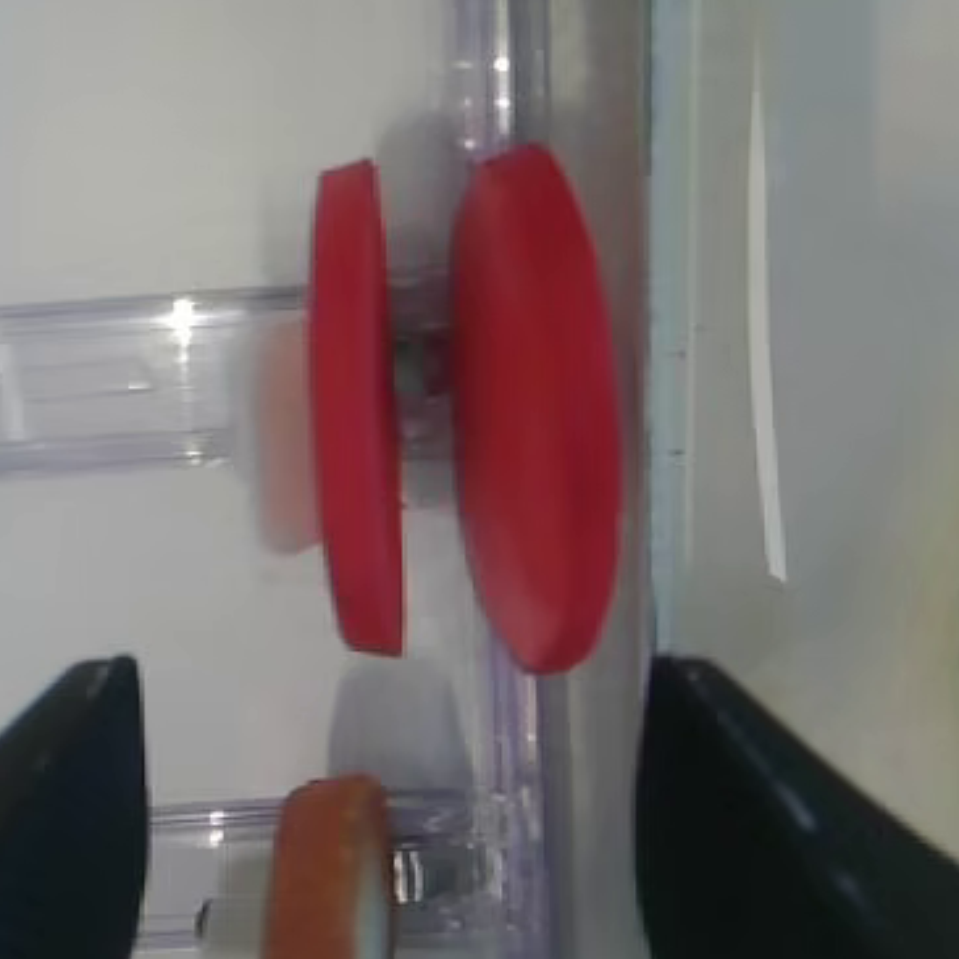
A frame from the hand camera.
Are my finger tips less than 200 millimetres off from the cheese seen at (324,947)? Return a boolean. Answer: true
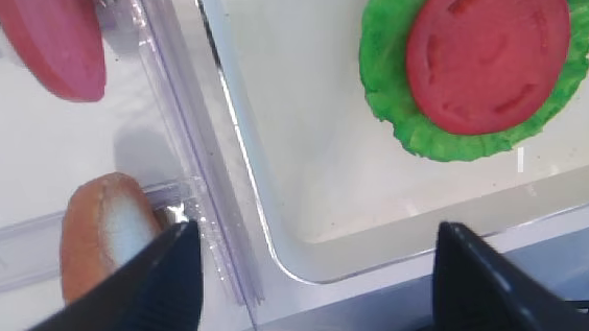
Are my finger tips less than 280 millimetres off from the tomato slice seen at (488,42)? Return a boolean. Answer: true
